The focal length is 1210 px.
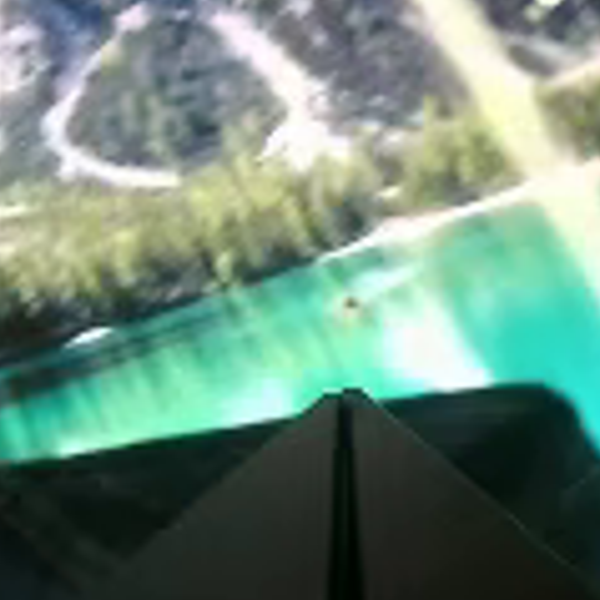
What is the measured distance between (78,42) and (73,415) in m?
0.220

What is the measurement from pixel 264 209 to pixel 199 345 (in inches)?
3.62

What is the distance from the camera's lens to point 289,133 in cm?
69.0

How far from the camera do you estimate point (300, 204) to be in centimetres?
67.1

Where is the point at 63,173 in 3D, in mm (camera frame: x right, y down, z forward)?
(-125, -66, 635)

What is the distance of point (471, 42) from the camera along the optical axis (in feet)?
2.499

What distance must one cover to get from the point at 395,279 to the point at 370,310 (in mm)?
26

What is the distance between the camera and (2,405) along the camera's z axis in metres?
0.574

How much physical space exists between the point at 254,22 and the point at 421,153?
0.127 m

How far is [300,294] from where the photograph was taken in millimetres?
646

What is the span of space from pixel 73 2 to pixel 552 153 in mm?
302

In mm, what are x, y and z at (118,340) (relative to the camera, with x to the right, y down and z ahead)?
(-90, 20, 605)

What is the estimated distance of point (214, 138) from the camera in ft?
2.209

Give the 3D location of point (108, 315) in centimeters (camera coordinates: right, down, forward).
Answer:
(-9.6, 0.7, 60.8)

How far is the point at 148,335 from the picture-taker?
61.0 cm

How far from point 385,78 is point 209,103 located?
11.6 cm

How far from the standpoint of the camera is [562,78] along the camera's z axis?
0.772 meters

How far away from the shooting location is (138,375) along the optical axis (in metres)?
0.599
